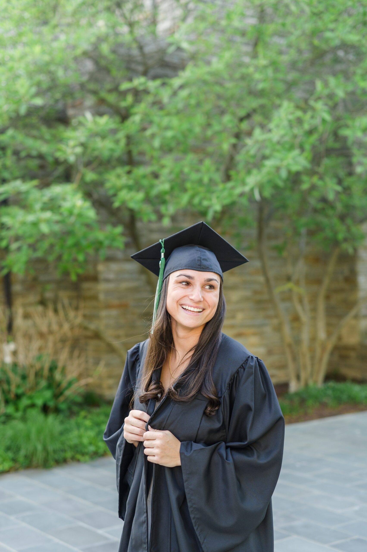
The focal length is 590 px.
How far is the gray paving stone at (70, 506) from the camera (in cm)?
430.5
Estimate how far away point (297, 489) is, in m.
4.543
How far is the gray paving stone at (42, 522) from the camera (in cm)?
404.3
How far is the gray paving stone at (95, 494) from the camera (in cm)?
453.5
